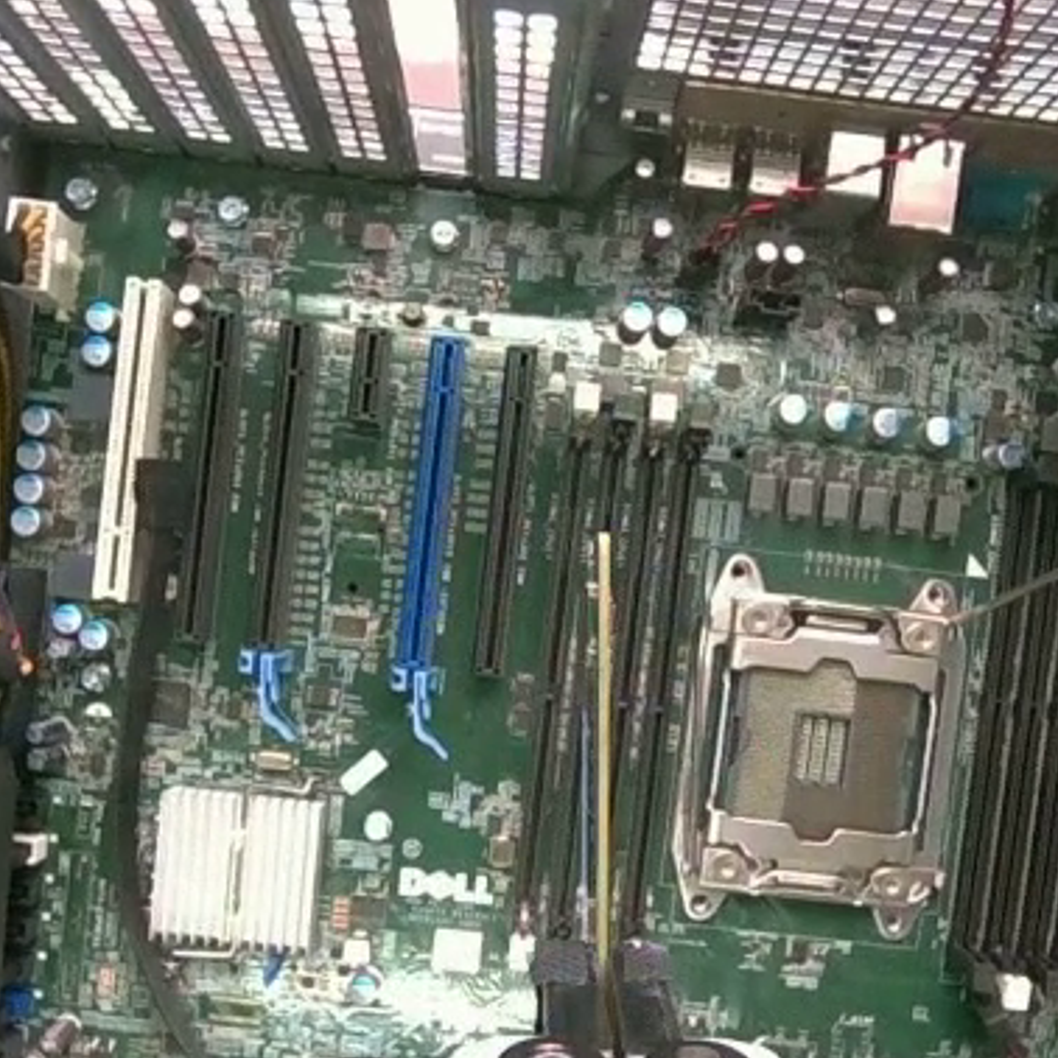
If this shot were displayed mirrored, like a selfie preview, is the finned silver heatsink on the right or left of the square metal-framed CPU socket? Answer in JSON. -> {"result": "right"}
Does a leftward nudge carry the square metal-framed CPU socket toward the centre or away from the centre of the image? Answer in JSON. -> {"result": "toward the centre"}
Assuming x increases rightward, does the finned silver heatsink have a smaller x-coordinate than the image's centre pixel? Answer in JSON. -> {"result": "yes"}
